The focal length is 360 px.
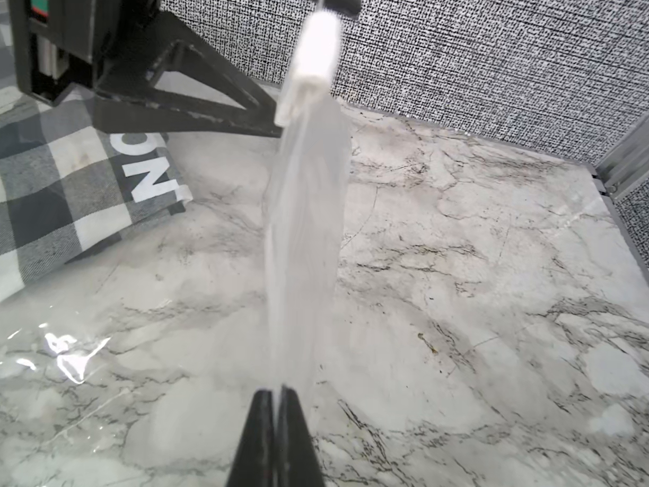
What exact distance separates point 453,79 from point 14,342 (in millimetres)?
527

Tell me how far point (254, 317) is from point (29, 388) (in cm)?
15.3

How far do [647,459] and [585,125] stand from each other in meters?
0.371

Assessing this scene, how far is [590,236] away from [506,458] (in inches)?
10.63

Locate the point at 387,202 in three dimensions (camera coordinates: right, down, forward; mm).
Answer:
(64, -42, 387)

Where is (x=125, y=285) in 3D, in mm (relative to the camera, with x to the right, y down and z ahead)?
(-157, 31, 264)

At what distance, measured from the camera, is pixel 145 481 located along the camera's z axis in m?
0.208

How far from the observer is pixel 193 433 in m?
0.228

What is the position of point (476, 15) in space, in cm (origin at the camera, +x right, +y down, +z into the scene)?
(17.5, -24.8, 42.1)

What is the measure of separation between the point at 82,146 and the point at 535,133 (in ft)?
1.815

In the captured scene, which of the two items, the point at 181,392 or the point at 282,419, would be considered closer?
the point at 282,419

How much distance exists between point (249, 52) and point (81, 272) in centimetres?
35.2

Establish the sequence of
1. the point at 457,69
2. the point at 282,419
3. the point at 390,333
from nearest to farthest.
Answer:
1. the point at 282,419
2. the point at 390,333
3. the point at 457,69

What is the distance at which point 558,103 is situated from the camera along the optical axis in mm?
491

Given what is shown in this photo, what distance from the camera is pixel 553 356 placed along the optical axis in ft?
1.094

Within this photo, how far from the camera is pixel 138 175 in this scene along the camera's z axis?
27.1cm

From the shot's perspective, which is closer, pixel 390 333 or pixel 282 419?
pixel 282 419

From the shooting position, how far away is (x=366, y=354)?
0.290m

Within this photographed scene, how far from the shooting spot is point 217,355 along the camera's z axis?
0.845 feet

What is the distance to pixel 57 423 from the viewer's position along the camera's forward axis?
0.209m

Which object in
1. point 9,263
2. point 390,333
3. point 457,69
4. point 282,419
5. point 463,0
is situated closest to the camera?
point 282,419

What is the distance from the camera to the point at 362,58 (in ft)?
1.524

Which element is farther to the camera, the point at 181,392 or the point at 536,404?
the point at 536,404
